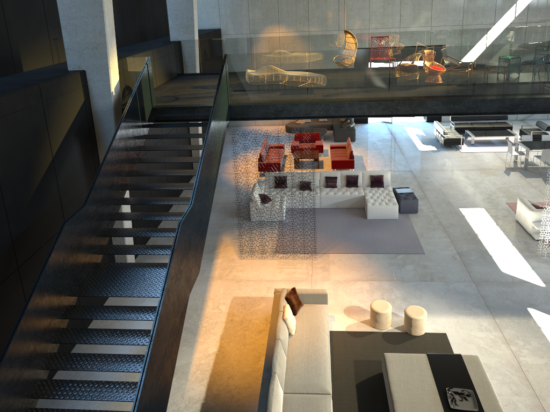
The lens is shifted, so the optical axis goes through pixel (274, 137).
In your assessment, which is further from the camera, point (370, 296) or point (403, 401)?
point (370, 296)

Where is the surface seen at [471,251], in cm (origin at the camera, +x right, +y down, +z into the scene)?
(473, 276, 1133)

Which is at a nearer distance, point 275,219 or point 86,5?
point 86,5

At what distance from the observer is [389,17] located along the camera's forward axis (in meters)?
21.7

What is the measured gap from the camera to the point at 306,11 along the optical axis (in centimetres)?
2196

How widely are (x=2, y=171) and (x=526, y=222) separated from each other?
11.8m

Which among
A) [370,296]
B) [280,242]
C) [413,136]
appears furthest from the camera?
[413,136]

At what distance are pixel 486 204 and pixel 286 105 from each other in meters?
7.40

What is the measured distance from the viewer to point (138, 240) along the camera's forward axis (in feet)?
39.1

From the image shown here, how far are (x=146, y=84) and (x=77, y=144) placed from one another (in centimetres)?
205

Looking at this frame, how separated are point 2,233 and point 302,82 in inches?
472

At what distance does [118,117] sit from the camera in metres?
9.80

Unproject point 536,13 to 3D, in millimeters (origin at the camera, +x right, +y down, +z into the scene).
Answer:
(11752, -5552, 21154)

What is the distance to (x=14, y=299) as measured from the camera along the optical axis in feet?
23.1

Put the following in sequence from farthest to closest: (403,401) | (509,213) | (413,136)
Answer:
(413,136), (509,213), (403,401)

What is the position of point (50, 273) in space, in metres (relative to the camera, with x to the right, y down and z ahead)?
(-3.08, 1.87, 6.47)

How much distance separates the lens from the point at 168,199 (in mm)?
8713

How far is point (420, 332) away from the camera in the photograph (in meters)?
8.58

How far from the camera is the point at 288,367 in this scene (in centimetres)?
750

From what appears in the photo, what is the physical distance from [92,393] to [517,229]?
10.7m

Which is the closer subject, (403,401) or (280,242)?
(403,401)

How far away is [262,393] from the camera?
22.2ft

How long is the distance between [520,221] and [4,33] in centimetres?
1289
